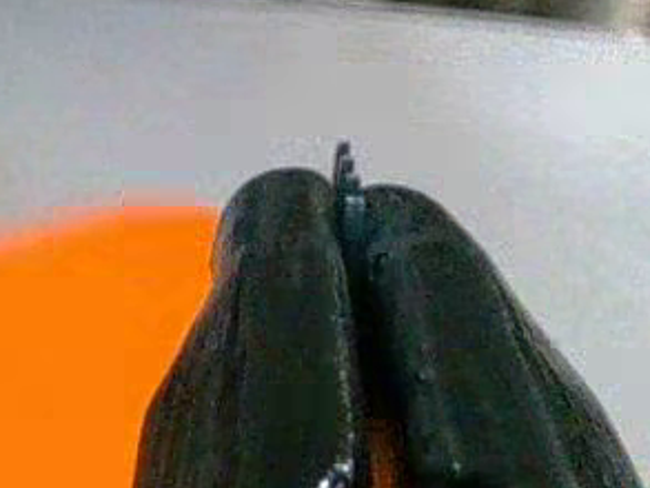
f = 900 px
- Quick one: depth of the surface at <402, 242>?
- 8 centimeters
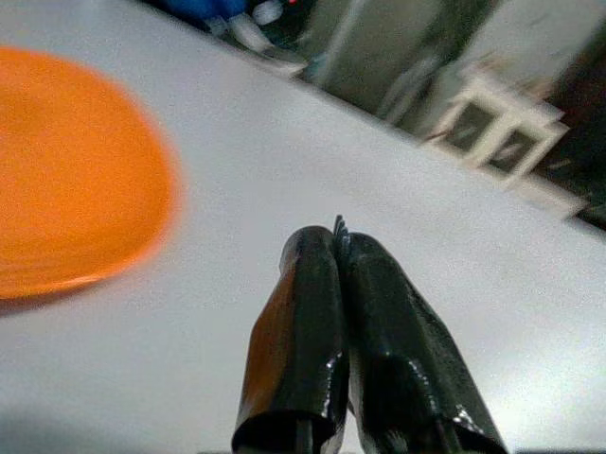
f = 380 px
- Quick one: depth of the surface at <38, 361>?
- 13 centimeters
